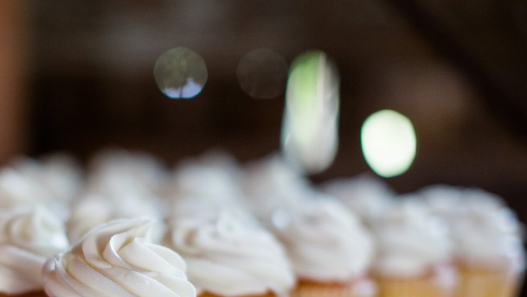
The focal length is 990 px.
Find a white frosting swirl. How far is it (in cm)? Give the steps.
Pixel: (122, 276)
Edge pixels: (47, 261), (195, 290)
Size in pixels = sqrt((195 - 47)^2 + (290 - 261)^2) = 151 px
Real size: about 6.2 cm
Depth = focal length * real size / size in pixels = 990 * 6.2 / 151 = 40.6 cm
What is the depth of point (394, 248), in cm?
54.9
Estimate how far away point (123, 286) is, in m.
0.398
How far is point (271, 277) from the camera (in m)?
0.458
